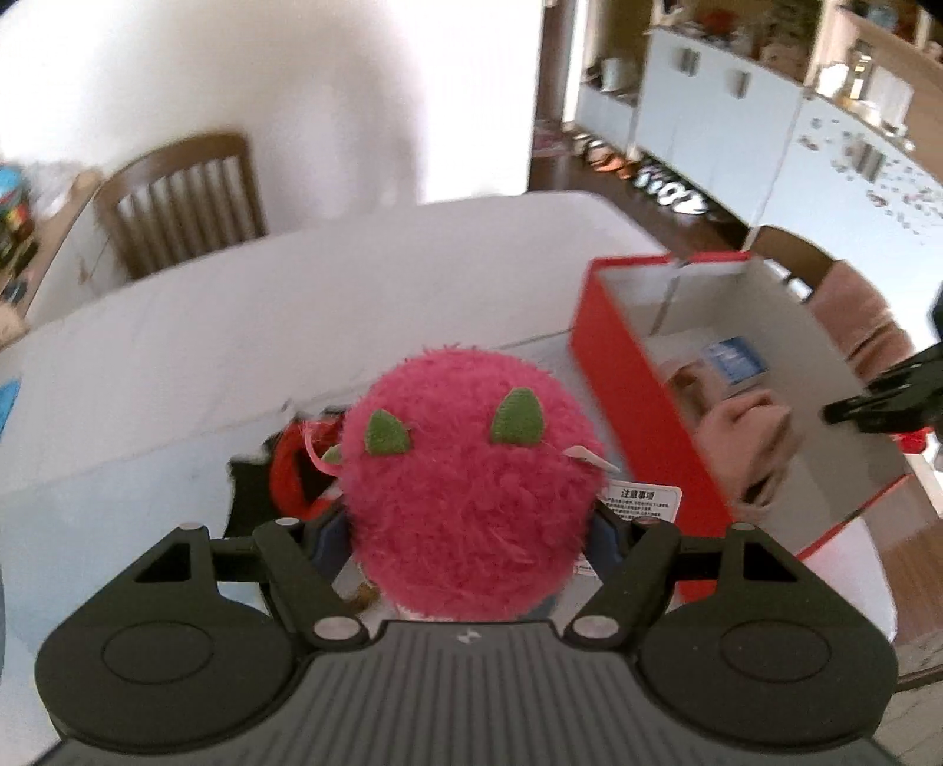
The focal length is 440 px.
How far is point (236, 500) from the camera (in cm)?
27.9
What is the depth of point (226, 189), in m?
0.925
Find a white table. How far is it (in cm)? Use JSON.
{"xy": [236, 354], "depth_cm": 41.3}
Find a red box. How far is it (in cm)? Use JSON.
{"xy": [643, 389], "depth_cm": 29.2}
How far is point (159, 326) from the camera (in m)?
0.438
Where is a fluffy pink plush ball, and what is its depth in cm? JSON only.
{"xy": [472, 484], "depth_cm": 10.8}
